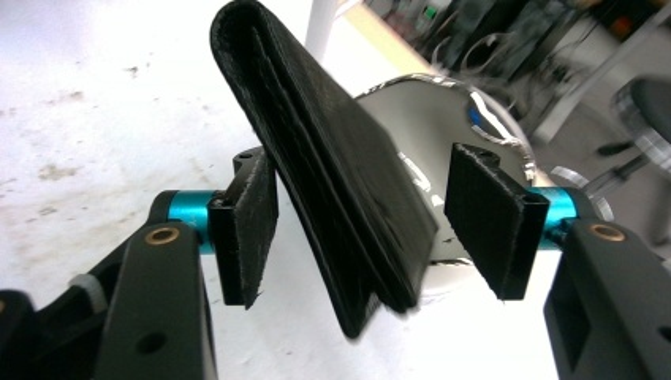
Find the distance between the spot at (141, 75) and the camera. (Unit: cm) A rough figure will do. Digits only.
30
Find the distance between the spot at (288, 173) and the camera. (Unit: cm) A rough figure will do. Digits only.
9
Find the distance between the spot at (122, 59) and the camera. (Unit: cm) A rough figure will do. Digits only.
31
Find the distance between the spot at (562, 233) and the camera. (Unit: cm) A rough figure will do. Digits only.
8
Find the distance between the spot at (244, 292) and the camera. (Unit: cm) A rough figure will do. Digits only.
8
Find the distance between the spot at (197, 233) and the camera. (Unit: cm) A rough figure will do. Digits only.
8
